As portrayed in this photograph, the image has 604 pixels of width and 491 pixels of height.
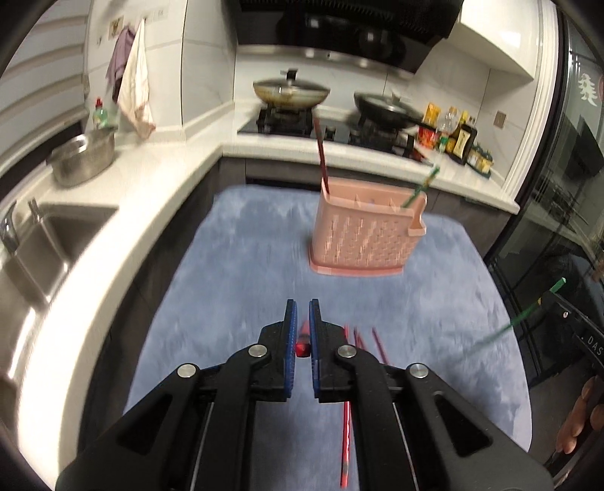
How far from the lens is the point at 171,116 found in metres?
0.58

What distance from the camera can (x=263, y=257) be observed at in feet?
1.35

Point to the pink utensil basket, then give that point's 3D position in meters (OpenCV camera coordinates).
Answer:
[364, 230], at (0.092, -0.021, 0.338)

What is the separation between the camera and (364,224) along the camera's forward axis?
0.33m

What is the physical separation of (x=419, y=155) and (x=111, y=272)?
1042mm

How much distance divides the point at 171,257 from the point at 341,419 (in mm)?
461

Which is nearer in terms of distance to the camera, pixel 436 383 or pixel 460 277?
pixel 436 383

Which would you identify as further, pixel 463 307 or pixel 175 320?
pixel 463 307

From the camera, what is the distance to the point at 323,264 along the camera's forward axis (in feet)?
1.30

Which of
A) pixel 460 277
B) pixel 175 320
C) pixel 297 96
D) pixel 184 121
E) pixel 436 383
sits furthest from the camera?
pixel 297 96

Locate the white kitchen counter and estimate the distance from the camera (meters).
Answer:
(166, 166), 0.509 meters

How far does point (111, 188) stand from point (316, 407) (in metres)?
0.62

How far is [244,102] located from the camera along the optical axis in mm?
1052

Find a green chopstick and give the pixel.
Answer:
(421, 187)

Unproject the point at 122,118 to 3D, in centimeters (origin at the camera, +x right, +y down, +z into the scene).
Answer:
(-64.9, -45.6, 55.1)

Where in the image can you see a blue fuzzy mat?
(245,242)

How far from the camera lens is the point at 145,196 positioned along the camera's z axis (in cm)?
40.4

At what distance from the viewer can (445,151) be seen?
1.02 m

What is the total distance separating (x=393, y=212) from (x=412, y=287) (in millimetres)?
173

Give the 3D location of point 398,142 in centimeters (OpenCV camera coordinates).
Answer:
(41.7, -45.0, 88.3)

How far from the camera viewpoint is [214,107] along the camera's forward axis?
0.83 meters

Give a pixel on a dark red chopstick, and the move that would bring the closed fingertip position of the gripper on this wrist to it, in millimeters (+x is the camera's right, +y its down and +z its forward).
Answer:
[322, 159], offset (29, -160, 191)
